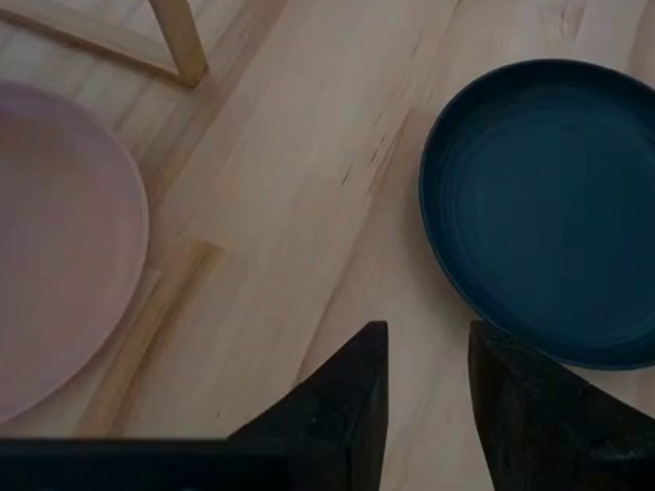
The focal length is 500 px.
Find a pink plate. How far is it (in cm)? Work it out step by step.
Pixel: (20, 220)
Edges: (20, 85), (20, 412)
Size in pixels = 412 - 85 = 327 px
True size: about 18.0 cm
Depth = focal length * true size / size in pixels = 500 * 18.0 / 327 = 27.5 cm
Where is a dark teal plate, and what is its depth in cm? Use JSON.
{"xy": [584, 217], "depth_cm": 31.2}
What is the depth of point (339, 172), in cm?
31.3
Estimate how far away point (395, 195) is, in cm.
31.2
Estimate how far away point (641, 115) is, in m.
0.331
